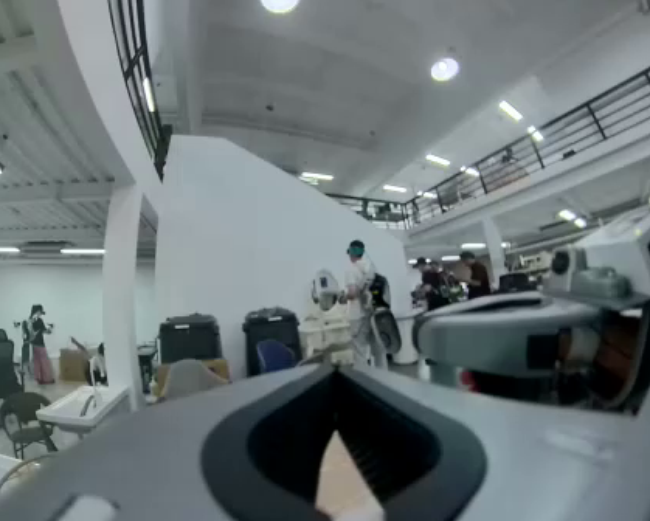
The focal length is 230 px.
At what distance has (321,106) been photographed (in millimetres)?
5629

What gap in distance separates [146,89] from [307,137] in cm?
532.8

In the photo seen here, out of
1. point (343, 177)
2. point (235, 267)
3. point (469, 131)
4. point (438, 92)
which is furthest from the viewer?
point (343, 177)

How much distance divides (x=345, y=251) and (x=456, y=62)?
4.060m

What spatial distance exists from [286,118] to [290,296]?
5.309 metres

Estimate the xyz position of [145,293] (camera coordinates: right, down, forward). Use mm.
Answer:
(-3919, 753, 4405)

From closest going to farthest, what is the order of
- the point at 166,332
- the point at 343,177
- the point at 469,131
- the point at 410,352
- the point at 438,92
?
the point at 166,332 < the point at 410,352 < the point at 438,92 < the point at 469,131 < the point at 343,177

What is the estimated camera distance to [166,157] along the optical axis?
2858mm

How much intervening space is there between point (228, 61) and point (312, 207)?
399.7 cm

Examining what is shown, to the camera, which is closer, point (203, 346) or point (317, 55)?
point (203, 346)

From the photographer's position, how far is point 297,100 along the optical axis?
5.362 meters

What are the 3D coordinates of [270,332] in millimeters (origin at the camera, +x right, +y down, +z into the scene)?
(-547, 728, 2282)

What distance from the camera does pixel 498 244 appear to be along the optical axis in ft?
13.697

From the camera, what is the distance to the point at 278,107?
5542 mm

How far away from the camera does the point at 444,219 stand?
525.4 cm

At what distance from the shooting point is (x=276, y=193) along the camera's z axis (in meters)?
3.487

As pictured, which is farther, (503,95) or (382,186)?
(382,186)

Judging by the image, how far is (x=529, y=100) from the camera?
446.0cm

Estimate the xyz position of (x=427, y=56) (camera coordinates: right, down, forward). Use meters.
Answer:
(2.290, -4.623, 3.959)

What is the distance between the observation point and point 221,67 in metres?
4.083

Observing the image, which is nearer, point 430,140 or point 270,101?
point 270,101

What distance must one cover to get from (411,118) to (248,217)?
584.1cm

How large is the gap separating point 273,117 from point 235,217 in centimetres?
437.6
